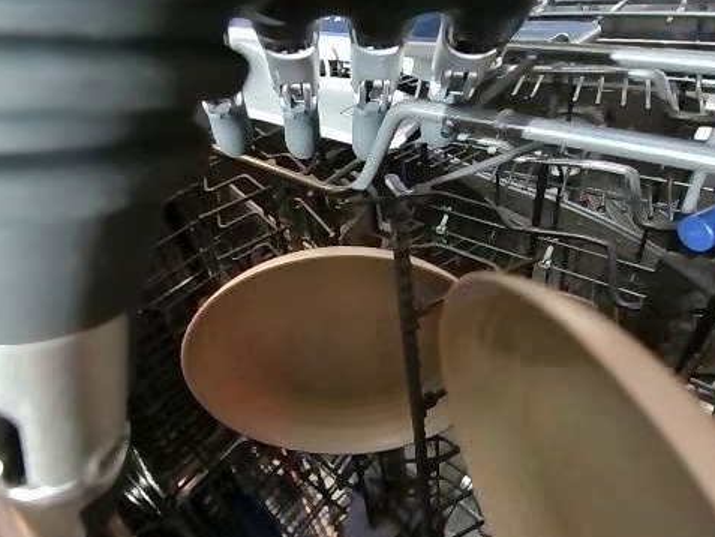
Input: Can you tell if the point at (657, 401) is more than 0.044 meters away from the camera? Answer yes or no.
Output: yes
